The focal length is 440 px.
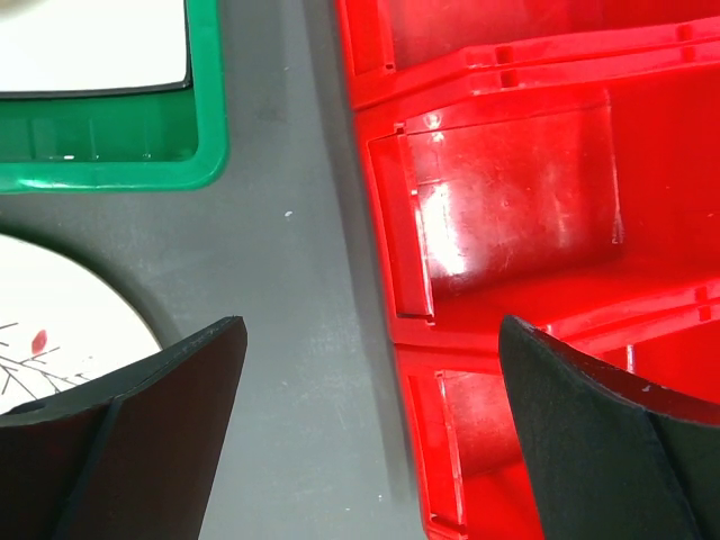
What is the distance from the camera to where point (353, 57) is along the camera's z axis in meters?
0.21

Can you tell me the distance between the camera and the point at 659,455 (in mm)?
65

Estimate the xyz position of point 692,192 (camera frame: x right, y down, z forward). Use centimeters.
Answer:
(17.2, -4.1, 22.9)

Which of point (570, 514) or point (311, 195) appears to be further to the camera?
point (311, 195)

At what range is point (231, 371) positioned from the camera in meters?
0.14

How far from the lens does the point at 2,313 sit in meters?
0.22

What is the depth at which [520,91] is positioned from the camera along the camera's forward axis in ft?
0.60

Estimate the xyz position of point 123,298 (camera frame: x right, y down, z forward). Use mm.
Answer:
(-126, 15, 226)

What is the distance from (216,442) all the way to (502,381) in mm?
204

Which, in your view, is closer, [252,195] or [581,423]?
[581,423]

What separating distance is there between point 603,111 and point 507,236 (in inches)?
3.95

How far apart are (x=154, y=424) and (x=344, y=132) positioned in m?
0.19

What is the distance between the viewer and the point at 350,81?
0.712ft

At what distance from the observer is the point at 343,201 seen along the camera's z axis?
251 millimetres

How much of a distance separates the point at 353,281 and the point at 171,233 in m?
0.10

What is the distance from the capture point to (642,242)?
0.27 metres

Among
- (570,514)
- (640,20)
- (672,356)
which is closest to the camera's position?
(570,514)

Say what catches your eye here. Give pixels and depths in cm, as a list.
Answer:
- green tray (208, 125): 17.8 cm
